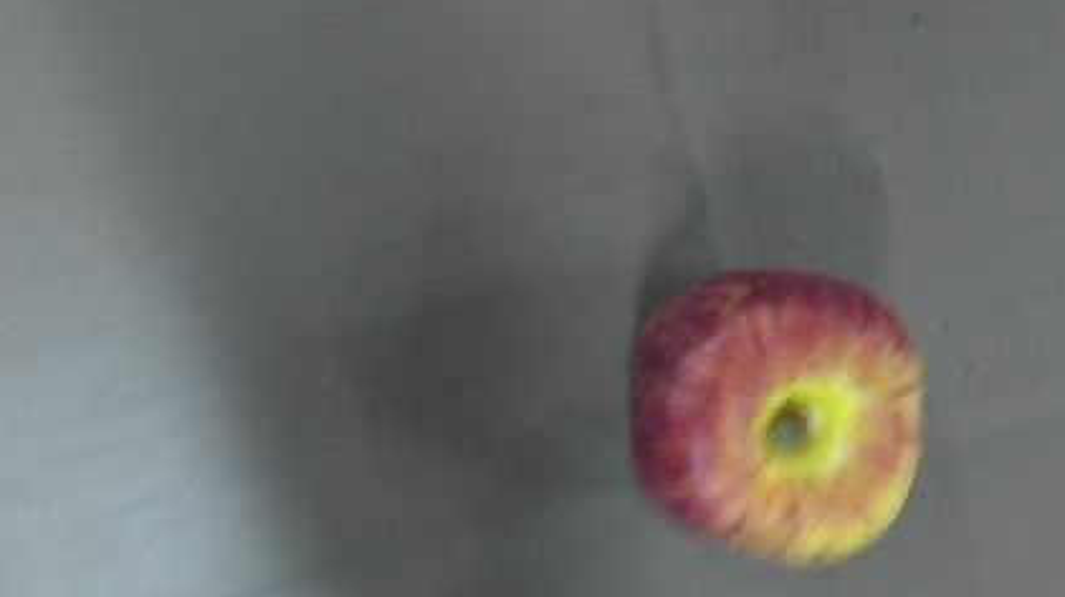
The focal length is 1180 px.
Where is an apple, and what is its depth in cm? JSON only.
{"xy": [775, 378], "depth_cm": 25.3}
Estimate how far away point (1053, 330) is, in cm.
31.2
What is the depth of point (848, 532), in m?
0.267
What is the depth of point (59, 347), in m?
0.314
